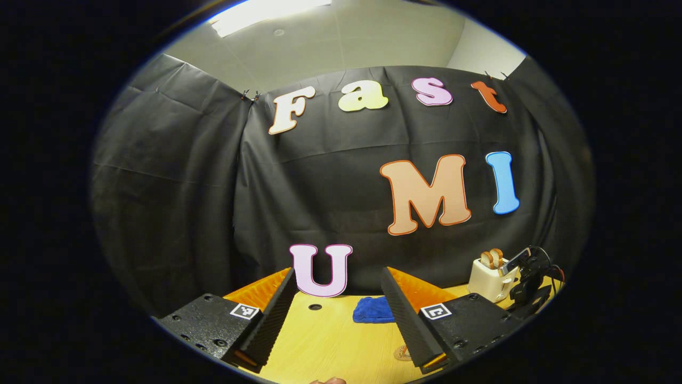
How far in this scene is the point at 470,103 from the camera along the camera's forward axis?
561 mm

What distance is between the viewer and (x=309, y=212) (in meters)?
0.692

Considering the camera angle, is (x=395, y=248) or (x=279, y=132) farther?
(x=279, y=132)

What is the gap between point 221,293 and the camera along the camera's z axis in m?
0.506

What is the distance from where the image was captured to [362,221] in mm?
625

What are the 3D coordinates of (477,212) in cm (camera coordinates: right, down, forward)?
(52.7, 7.9, 50.2)

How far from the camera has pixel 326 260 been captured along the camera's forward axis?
2.147 feet

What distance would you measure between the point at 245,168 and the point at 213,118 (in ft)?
1.411

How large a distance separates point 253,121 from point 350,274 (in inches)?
43.43

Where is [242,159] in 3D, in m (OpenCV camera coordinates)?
(-0.524, -0.207, 0.782)

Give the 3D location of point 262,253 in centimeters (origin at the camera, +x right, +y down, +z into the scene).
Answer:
(-36.2, 31.4, 69.1)

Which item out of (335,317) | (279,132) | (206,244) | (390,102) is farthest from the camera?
(279,132)

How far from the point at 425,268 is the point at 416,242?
13.5 centimetres

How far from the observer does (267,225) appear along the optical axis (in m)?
0.722

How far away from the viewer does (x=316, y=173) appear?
70.4cm

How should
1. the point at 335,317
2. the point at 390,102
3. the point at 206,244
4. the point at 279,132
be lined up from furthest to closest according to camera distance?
the point at 279,132 > the point at 390,102 > the point at 206,244 > the point at 335,317

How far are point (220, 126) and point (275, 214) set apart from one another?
0.663 meters

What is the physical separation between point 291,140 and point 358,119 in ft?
1.128

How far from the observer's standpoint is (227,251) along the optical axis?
632mm

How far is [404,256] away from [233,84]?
1.963m

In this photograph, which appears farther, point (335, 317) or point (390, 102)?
point (390, 102)

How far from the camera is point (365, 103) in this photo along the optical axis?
735 millimetres
